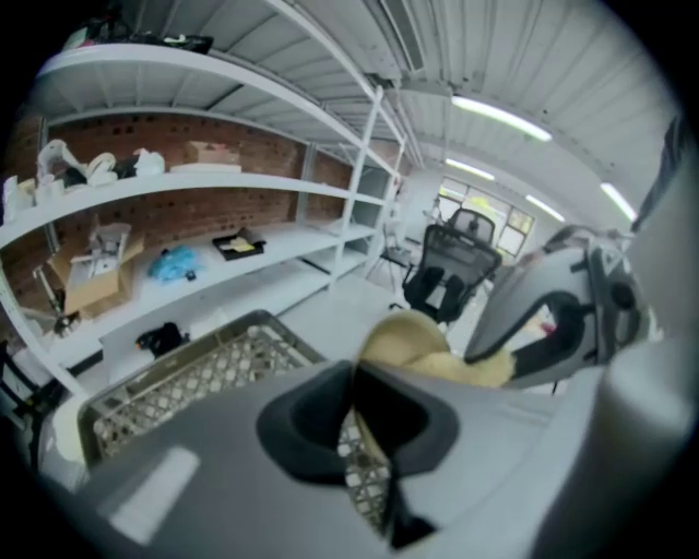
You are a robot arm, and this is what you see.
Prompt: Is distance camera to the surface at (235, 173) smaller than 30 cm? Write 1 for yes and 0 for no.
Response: 0

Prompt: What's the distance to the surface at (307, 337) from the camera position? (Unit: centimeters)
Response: It's about 114.5 cm away.

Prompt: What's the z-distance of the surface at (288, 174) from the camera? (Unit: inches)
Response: 52.3 in from the camera.

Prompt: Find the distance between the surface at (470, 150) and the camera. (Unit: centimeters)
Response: 239.0 cm from the camera.

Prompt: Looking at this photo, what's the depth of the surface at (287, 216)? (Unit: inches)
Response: Its depth is about 61.3 in.

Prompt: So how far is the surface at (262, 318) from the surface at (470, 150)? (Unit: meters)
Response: Just about 4.298 m.

